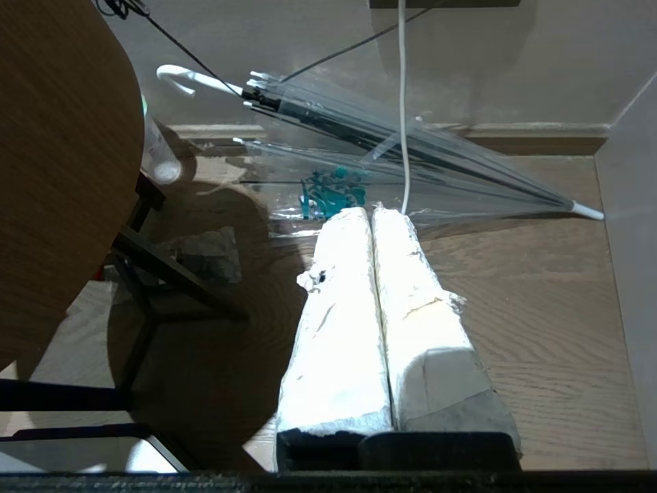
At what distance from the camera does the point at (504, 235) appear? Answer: 29.3 inches
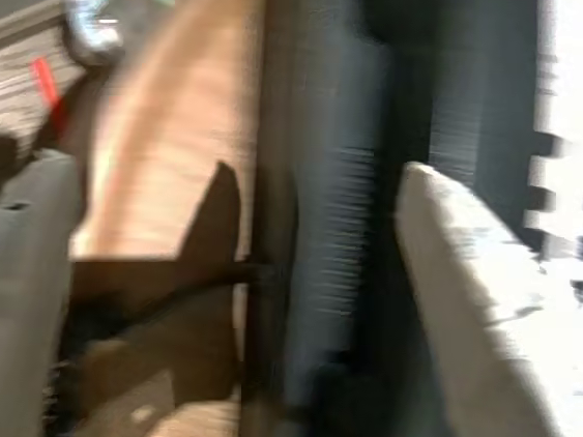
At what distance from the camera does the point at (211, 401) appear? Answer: 9.4 inches
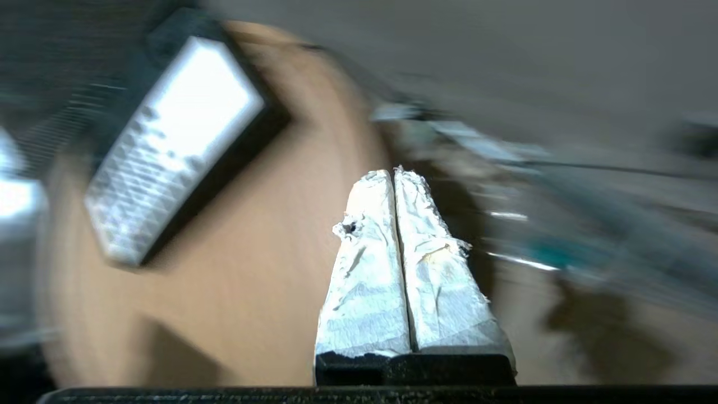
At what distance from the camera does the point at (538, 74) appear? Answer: 15.3 inches
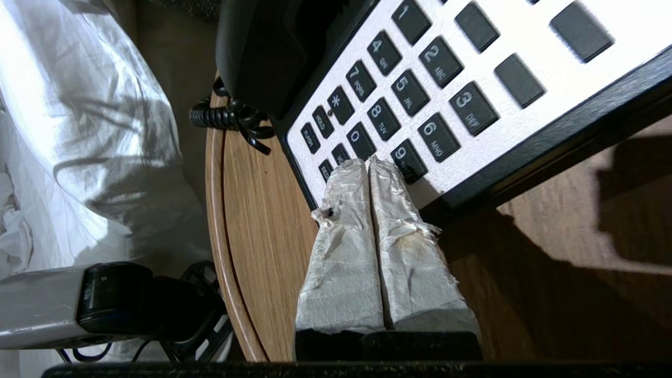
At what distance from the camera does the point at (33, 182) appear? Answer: 31.7 inches
